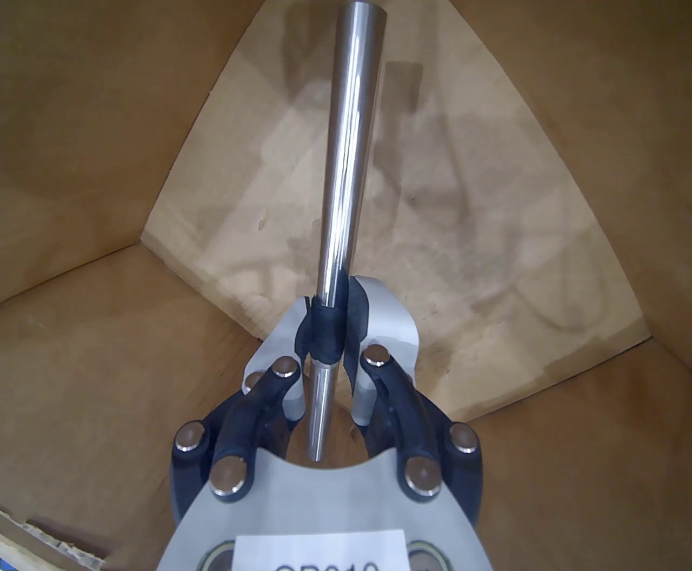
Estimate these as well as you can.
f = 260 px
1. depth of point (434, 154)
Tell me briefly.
12.9 cm, roughly.
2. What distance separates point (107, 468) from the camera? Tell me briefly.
It's 10.6 cm away.
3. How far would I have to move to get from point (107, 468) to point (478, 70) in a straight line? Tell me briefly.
roughly 24.0 cm
